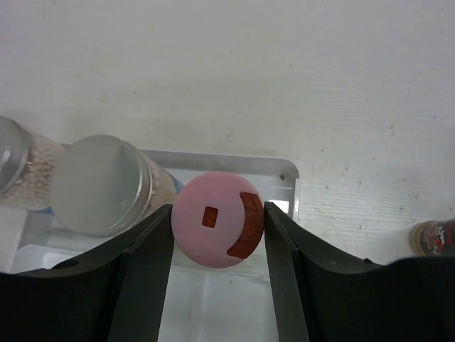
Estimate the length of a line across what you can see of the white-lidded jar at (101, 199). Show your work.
Real span: about 5.5 cm
Opposite edges: (76, 232), (139, 151)
Span in the image = sqrt((139 - 76)^2 + (232 - 151)^2) = 103 px
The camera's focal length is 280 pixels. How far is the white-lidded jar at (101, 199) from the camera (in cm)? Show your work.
Distance = focal length * real span / span in the image = 280 * 5.5 / 103 = 15.0 cm
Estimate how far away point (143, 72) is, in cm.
35.7
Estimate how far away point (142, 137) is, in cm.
33.1
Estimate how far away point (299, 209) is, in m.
0.285
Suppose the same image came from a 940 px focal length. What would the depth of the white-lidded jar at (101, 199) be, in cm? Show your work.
Distance = focal length * real span / span in the image = 940 * 5.5 / 103 = 50.2 cm
